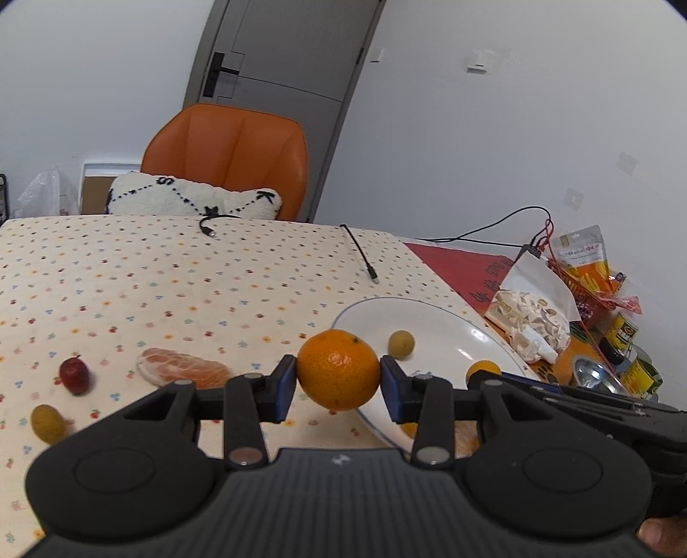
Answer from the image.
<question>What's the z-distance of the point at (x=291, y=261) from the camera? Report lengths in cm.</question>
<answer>It's roughly 41.7 cm from the lens.</answer>
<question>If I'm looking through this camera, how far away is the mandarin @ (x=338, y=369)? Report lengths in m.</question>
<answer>Approximately 0.133 m.</answer>
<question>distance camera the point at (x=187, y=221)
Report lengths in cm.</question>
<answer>Looks like 43.2 cm.</answer>
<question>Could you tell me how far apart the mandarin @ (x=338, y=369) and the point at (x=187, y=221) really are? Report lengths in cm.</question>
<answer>~39.8 cm</answer>
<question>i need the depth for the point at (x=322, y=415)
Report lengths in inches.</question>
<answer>Maybe 8.9 in.</answer>
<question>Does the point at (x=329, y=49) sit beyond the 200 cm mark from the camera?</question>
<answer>nope</answer>
